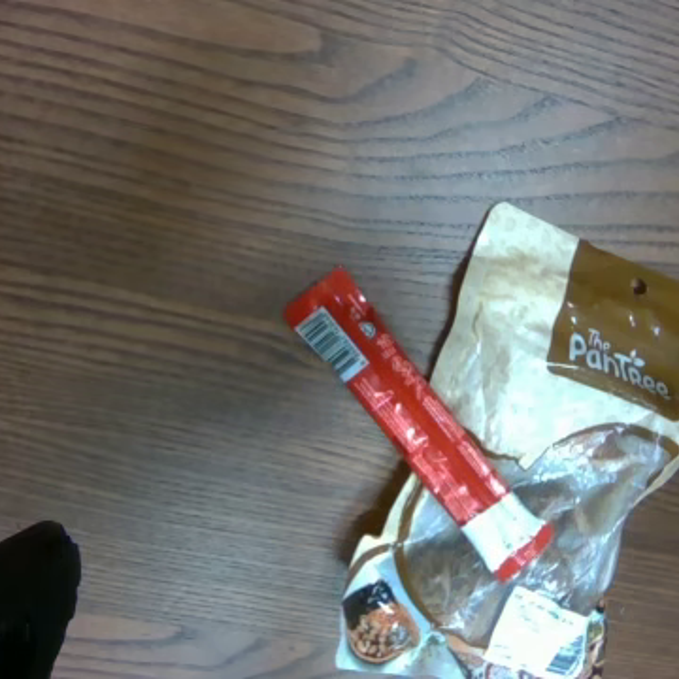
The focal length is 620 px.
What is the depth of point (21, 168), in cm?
24.8
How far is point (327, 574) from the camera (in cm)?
30.7
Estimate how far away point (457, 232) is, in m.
0.274
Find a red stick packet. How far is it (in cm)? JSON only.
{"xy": [331, 317], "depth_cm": 27.0}
